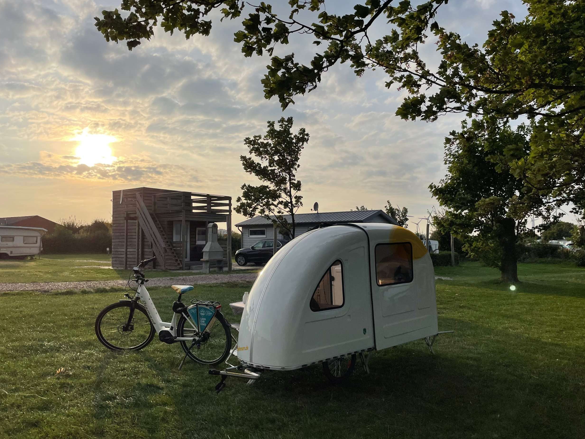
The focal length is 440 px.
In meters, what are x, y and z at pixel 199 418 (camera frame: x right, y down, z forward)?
(-0.96, 2.05, 4.55)

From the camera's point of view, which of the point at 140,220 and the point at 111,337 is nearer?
the point at 111,337

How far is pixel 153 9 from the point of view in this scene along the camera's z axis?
4382 mm

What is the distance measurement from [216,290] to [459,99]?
10.6 meters

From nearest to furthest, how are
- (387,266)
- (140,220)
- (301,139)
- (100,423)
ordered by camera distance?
1. (100,423)
2. (387,266)
3. (301,139)
4. (140,220)

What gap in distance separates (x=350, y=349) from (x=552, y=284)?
57.4ft

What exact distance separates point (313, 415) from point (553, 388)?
3.35 m

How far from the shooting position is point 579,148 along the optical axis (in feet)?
22.2

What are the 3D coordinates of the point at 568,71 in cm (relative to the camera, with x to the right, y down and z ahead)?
(406, -217, 644)

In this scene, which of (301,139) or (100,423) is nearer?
(100,423)

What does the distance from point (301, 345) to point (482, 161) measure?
53.8 feet

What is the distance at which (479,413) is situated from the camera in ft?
15.9

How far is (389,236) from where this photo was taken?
5.97 meters

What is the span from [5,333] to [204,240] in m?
19.9

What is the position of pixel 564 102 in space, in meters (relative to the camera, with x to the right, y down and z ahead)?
(4.35, -1.87, 6.99)

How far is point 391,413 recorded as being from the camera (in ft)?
15.7

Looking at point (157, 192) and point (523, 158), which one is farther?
point (157, 192)

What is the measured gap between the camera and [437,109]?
17.7 ft

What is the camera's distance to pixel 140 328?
6.79 m

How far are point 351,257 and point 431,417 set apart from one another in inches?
76.8

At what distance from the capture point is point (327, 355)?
4.98 metres

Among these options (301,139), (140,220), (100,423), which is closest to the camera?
(100,423)

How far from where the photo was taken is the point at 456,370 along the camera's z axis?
632 centimetres
